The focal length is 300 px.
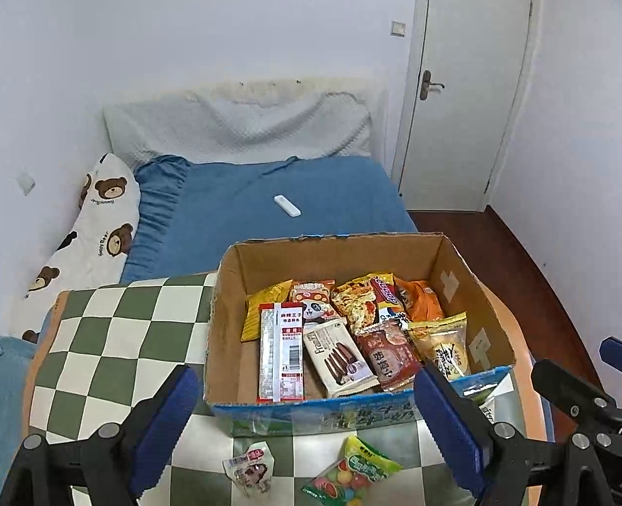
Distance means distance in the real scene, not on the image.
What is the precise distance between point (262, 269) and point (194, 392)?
0.35 metres

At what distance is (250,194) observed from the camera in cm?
130.8

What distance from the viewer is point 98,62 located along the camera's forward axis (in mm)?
1038

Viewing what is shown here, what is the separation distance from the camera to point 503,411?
0.983 feet

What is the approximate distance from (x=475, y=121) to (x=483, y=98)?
16.8cm

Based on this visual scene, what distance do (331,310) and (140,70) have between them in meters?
1.54

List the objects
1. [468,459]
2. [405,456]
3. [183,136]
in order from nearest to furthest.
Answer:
[468,459]
[405,456]
[183,136]

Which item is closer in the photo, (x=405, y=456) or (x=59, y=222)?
(x=405, y=456)

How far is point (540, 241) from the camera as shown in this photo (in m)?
1.57

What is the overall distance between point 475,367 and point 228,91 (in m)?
1.50

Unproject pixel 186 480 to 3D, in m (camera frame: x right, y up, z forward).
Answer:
(-0.147, -0.265, 0.261)

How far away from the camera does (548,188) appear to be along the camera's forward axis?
1.44m

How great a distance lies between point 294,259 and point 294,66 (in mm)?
1291

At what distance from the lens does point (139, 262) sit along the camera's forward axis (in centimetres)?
98.4

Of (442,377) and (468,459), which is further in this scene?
(442,377)

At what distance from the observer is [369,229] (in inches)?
45.45

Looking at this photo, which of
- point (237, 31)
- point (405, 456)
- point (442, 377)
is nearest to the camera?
point (442, 377)

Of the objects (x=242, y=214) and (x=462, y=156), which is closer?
(x=242, y=214)

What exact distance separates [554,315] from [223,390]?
1946mm

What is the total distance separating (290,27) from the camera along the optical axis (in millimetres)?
1175

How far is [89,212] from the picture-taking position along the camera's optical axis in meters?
1.01

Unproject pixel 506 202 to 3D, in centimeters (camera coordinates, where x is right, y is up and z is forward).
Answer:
(143.4, 40.5, 187.4)

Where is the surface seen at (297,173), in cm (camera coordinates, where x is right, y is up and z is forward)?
(-6.5, 38.6, 143.7)
